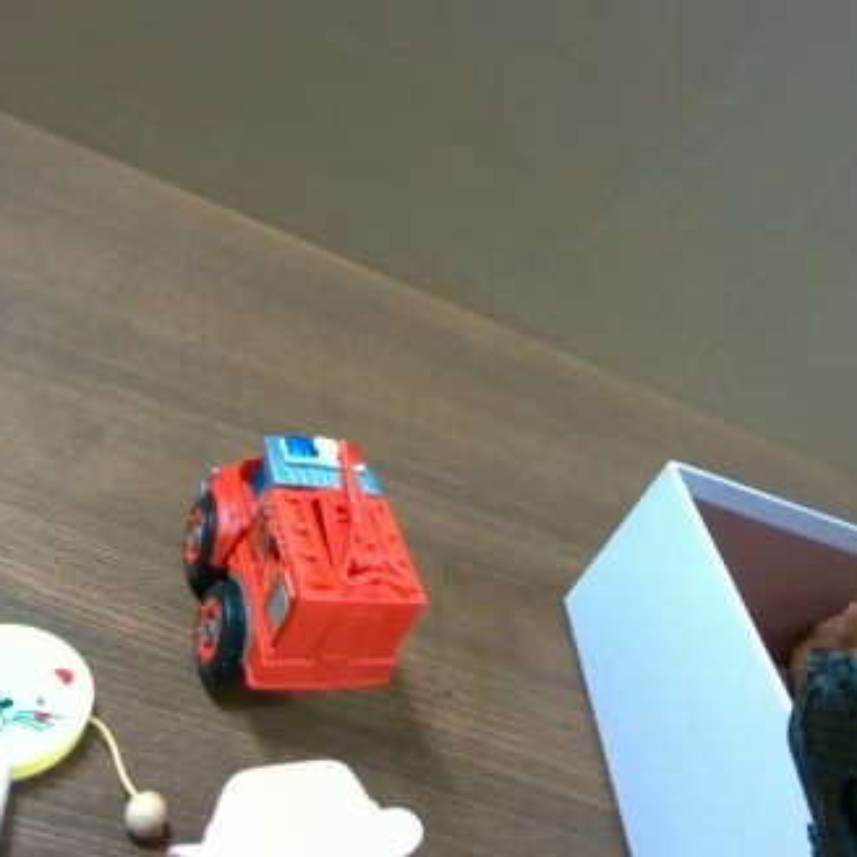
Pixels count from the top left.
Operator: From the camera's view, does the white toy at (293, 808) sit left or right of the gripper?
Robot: left
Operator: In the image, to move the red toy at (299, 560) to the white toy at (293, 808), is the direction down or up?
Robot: down
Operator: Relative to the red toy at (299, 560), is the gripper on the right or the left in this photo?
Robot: right
